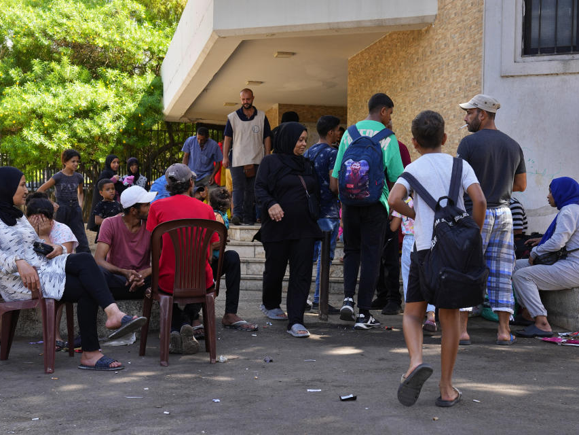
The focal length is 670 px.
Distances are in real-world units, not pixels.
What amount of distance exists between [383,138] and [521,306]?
218 cm

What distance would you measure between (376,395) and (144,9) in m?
20.4

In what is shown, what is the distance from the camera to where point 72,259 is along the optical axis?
475cm

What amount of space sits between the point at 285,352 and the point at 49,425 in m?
2.14

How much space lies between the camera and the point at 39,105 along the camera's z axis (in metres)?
17.9

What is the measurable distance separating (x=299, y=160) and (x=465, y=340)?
2126 mm

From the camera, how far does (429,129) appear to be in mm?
4000

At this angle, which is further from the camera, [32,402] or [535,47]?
[535,47]

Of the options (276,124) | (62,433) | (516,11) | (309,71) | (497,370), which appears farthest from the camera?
(276,124)

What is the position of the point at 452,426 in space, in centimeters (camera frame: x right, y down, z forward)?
(82, 105, 340)

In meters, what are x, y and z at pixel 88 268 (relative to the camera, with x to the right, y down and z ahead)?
(-1.43, 0.36, 4.73)

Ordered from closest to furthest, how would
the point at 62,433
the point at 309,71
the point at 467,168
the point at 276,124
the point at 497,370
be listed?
the point at 62,433, the point at 467,168, the point at 497,370, the point at 309,71, the point at 276,124

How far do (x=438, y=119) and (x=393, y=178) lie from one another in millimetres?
2011

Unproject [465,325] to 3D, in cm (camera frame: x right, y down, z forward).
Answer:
(138, 85, 529)

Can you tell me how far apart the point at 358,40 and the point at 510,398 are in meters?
7.96

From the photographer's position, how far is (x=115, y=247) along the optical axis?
5.60 meters

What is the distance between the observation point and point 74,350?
5.21 metres

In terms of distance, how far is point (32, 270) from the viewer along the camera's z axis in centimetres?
453

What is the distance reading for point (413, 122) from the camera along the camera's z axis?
4069 millimetres

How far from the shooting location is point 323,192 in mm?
6741

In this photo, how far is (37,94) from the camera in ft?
60.1

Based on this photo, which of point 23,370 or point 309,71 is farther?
point 309,71

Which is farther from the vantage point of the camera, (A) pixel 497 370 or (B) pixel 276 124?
(B) pixel 276 124
